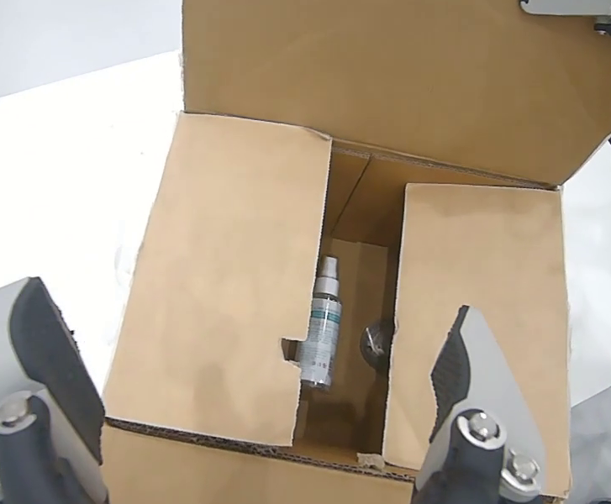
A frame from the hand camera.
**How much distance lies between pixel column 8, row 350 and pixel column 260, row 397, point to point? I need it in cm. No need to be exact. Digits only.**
18

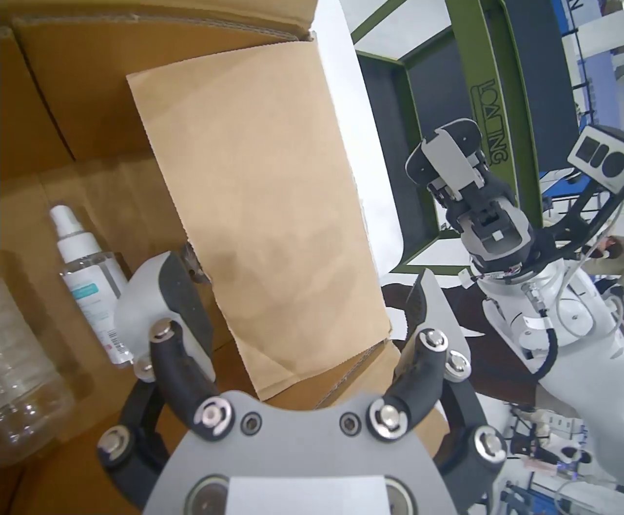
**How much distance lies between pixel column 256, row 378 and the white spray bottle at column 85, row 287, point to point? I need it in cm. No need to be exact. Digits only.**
15

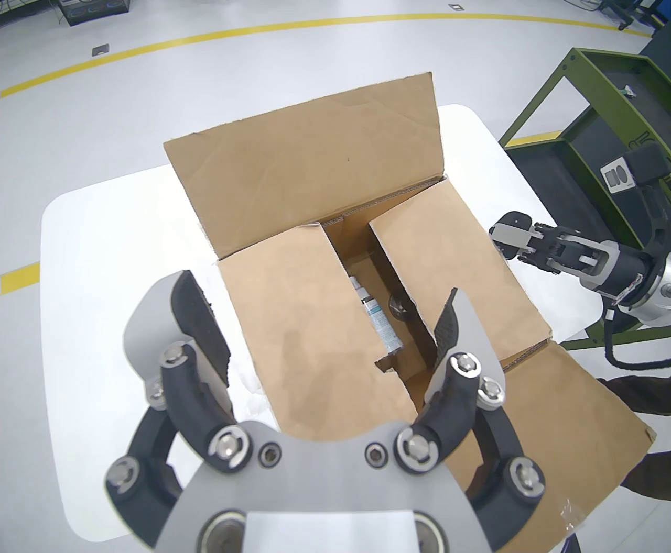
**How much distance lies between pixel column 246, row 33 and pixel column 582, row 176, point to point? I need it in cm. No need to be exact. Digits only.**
218

